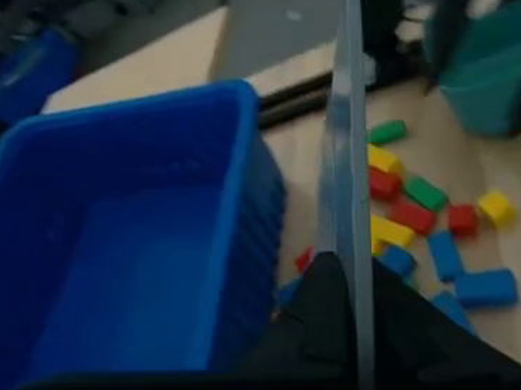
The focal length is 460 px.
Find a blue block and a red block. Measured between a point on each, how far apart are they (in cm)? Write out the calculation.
Blue block: pixel (484, 288), depth ≈ 50.1 cm
Red block: pixel (412, 215), depth ≈ 61.3 cm
Gap across the image ≈ 9.2 cm
Depth gap = 61.3 − 50.1 = 11.2 cm
Total distance = √(gap across the image² + depth gap²) = √(9.2² + 11.2²) = 14.5 cm
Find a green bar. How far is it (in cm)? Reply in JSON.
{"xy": [390, 131], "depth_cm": 70.7}
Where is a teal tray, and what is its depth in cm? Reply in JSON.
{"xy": [507, 36], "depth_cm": 64.6}
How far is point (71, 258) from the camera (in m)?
0.821
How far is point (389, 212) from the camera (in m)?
0.635
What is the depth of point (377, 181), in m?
0.650
